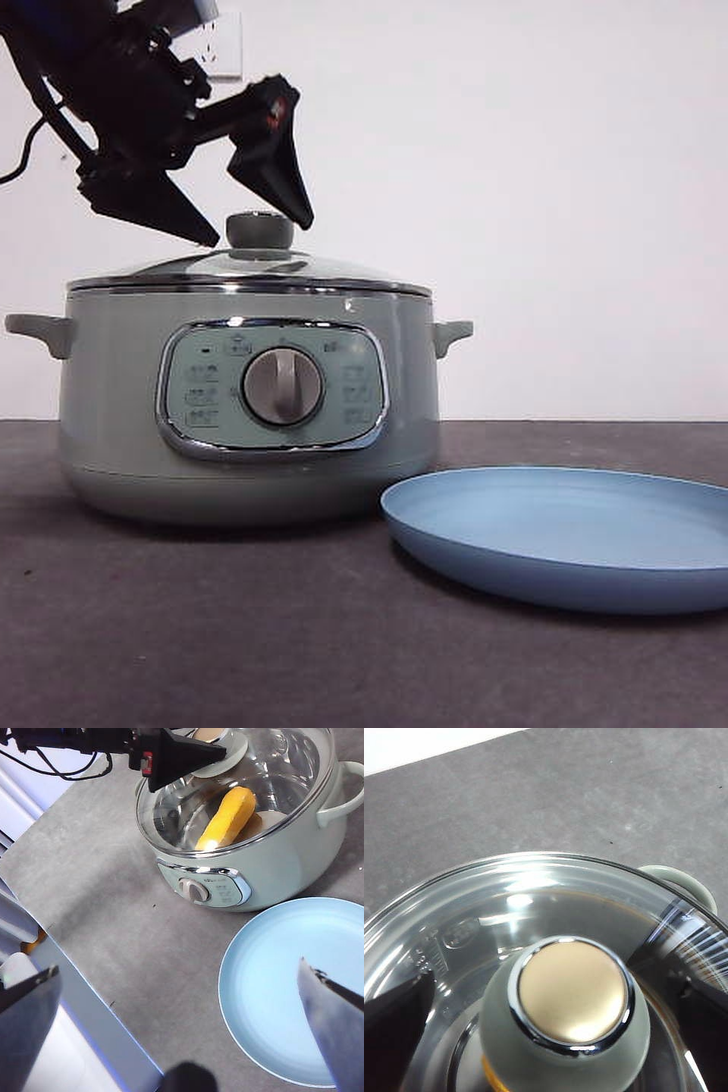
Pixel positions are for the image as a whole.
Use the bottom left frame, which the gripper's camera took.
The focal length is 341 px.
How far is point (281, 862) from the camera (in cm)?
36.2
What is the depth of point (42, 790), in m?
1.42
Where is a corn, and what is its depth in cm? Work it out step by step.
Position in the image: (229, 818)
Endpoints: (215, 815), (240, 830)
Size in the image = sqrt((240 - 215)^2 + (830 - 815)^2) = 29 px
Actual size ≈ 3.8 cm
Depth = focal length * actual size / size in the image = 341 * 3.8 / 29 = 44.7 cm
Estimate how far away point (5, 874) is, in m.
0.76
